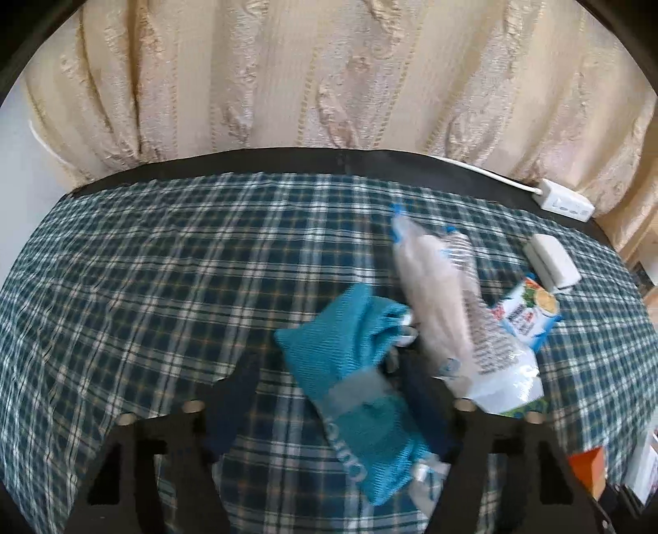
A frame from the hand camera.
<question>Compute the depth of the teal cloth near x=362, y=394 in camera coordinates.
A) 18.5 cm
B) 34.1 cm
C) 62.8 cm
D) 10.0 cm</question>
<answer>D</answer>
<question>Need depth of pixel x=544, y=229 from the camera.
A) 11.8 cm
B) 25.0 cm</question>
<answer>B</answer>
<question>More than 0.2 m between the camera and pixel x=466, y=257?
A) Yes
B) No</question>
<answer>B</answer>
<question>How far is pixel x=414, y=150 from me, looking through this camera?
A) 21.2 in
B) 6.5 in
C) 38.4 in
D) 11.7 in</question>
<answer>D</answer>
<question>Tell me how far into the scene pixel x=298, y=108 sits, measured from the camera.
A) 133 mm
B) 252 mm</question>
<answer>B</answer>
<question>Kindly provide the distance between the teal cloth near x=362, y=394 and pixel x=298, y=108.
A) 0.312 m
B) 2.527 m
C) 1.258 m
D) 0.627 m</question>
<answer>A</answer>
